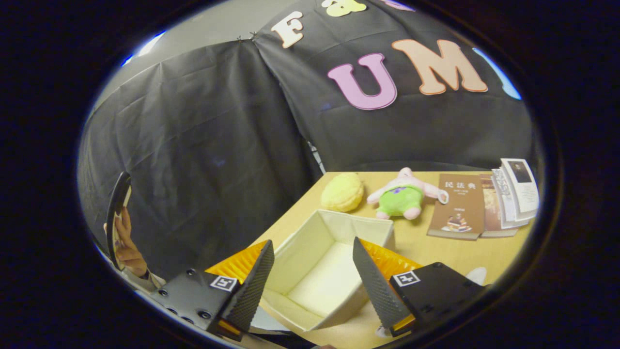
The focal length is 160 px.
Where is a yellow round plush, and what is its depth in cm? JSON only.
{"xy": [342, 192], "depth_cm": 53.1}
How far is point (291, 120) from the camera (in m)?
0.92
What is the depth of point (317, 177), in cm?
107.8
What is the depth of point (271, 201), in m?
0.84
